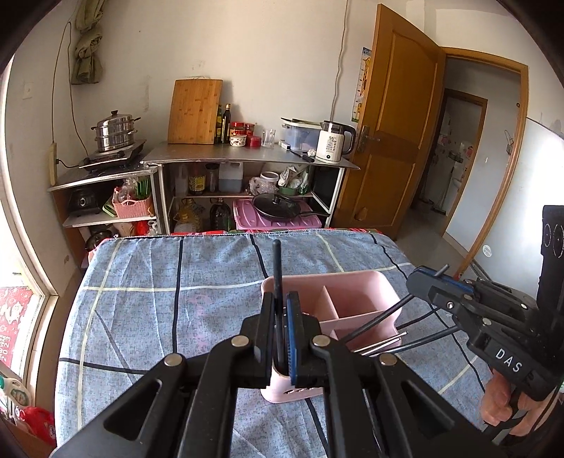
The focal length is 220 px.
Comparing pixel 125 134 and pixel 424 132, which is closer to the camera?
pixel 125 134

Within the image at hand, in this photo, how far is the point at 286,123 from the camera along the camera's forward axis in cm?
119.9

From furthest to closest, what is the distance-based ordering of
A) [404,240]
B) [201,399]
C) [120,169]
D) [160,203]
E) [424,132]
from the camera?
[404,240]
[424,132]
[160,203]
[120,169]
[201,399]

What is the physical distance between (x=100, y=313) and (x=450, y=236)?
320.7 cm

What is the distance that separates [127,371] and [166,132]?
1394 millimetres

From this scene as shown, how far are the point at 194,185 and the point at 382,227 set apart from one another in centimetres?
152.2

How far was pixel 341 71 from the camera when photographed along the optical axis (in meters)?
1.169

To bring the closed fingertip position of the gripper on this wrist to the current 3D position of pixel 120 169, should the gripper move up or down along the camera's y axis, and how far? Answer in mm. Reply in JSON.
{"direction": "up", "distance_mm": 393}

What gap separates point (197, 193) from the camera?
4.319 feet

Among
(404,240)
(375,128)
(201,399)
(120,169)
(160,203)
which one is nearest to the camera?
(201,399)

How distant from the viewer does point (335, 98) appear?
4.259 feet

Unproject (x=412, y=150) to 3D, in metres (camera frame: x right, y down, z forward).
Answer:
(1.035, -0.711, 1.329)

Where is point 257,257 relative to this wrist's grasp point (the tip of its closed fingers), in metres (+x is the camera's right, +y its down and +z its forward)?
(-0.042, -0.005, 0.305)

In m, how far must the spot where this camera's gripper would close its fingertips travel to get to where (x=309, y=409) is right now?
0.198

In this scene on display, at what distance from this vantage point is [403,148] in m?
1.299

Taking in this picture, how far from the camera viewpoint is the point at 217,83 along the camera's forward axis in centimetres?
102.3

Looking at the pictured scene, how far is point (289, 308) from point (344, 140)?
1204 millimetres

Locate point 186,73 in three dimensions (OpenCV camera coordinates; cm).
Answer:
(-57.3, -105.1, 95.4)

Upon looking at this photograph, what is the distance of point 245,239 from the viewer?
18.83 inches

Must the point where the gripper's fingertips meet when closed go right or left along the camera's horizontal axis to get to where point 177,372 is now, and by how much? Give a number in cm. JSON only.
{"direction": "left", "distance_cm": 3.5}

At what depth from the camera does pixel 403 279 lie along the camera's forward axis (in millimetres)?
439

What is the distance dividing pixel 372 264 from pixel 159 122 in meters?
1.421

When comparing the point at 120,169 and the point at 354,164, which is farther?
the point at 354,164

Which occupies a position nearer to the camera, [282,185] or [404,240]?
[282,185]

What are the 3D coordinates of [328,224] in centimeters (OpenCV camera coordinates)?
(32.2, -11.6, 139.1)

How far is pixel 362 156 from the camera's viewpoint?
4.150ft

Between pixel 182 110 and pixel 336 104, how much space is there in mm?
1079
